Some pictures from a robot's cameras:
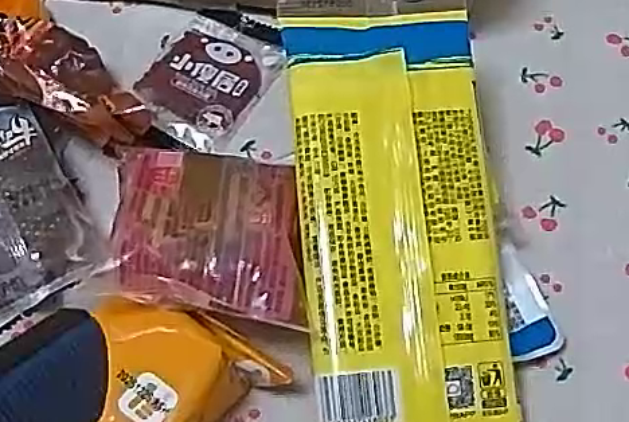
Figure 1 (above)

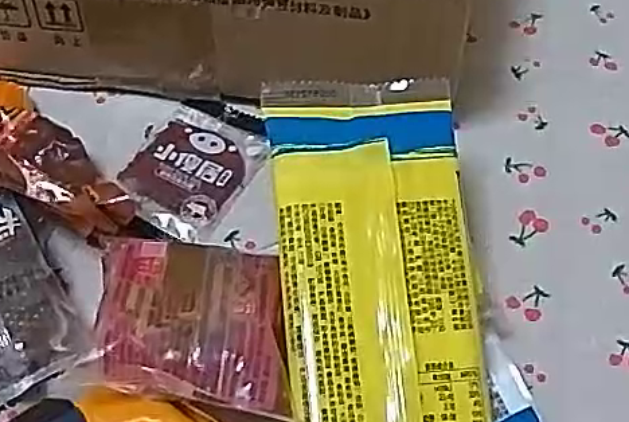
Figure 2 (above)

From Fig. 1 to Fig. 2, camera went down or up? Up.
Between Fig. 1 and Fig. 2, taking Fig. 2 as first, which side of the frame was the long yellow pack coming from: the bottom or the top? The bottom.
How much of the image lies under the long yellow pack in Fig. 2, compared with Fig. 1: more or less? Less.
